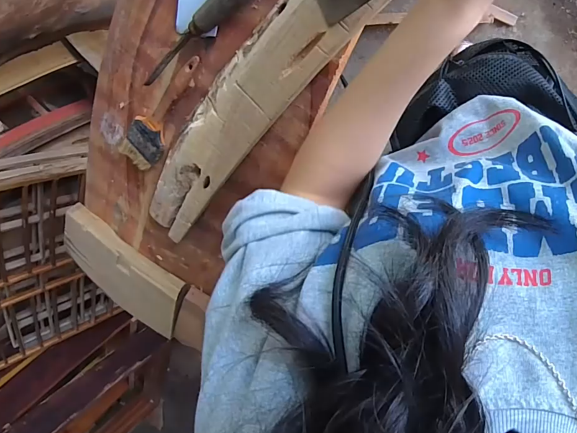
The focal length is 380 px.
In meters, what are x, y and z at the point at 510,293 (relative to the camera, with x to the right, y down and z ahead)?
(0.122, 0.047, 0.185)

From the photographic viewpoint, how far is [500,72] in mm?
308

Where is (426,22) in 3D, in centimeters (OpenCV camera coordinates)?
(9.4, -14.3, 23.9)

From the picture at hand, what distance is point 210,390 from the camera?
20.4 centimetres

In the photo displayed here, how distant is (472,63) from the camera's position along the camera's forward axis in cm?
32.3

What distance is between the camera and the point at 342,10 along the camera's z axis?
31.4 centimetres

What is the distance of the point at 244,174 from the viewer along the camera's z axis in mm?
458

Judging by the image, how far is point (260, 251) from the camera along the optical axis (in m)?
0.265

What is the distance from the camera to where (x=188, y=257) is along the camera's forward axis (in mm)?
552

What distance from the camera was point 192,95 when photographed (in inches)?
17.14

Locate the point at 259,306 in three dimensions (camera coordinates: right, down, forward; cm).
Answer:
(-1.7, 4.6, 19.7)

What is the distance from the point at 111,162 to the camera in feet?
1.728
